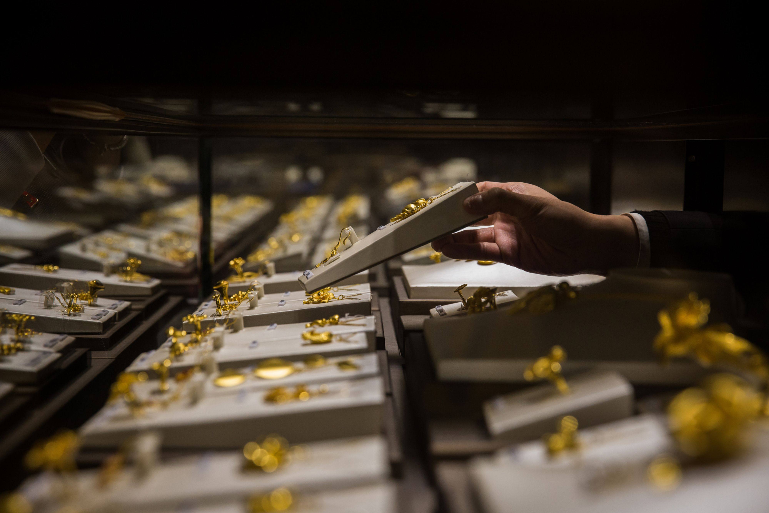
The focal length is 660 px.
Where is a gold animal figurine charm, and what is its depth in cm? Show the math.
Pixel: (715, 417)
Edges: (675, 439), (760, 392)
Apparent span = sqrt((760 - 675)**2 + (439 - 392)**2) = 97 px
Physical span ~ 4.6 cm
Depth = focal length * physical span / apparent span = 660 * 4.6 / 97 = 31.3 cm
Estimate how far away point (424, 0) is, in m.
0.35
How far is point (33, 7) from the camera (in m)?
0.34
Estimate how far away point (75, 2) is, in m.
0.34
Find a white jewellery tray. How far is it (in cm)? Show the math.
Pixel: (580, 331)
Edges: (430, 354), (728, 308)
Apparent span = sqrt((728 - 430)**2 + (354 - 308)**2) = 302 px
Physical span ~ 19.0 cm
Depth = focal length * physical span / apparent span = 660 * 19.0 / 302 = 41.5 cm
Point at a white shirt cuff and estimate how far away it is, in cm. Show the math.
Pixel: (641, 239)
Edges: (634, 212), (647, 266)
Apparent span = sqrt((647 - 634)**2 + (266 - 212)**2) = 56 px
Physical span ~ 4.8 cm
Depth = focal length * physical span / apparent span = 660 * 4.8 / 56 = 56.6 cm
